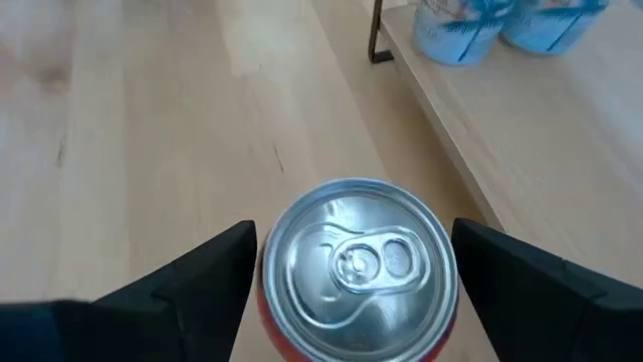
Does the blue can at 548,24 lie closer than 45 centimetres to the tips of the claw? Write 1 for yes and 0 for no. 1
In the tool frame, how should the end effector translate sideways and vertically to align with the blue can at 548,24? right by 13.5 centimetres / up by 7.7 centimetres
